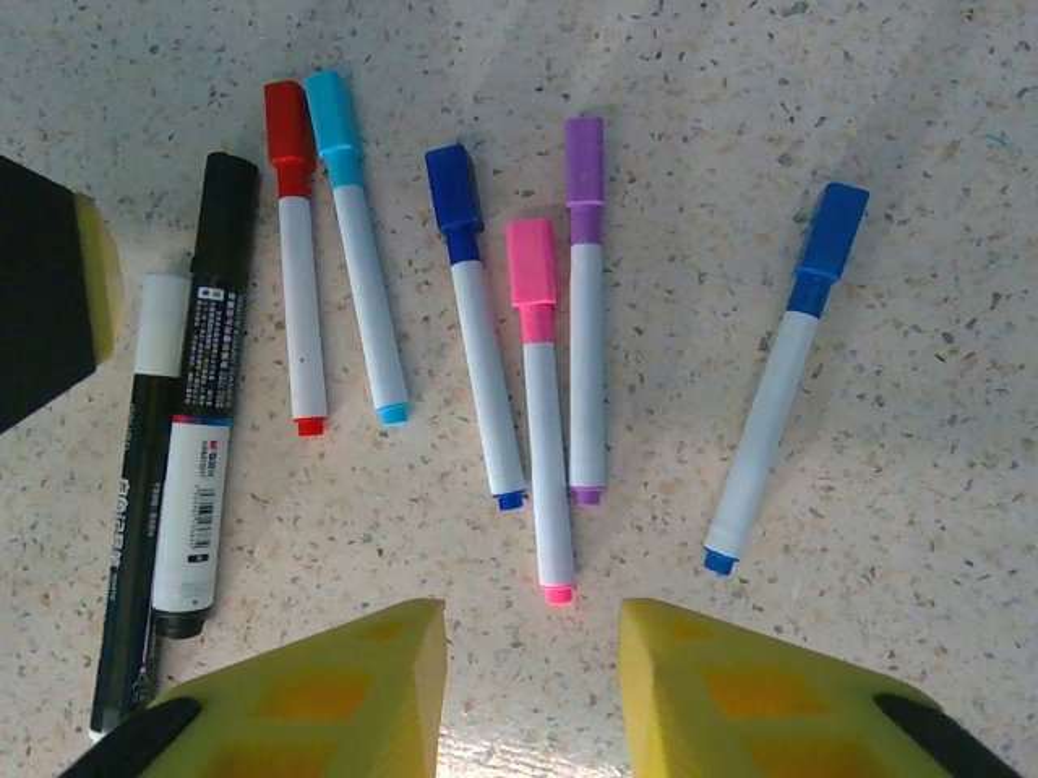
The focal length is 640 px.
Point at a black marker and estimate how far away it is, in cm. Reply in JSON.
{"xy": [192, 498], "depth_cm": 18.6}
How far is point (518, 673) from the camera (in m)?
0.182
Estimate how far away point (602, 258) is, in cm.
18.4
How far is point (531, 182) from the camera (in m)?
0.189
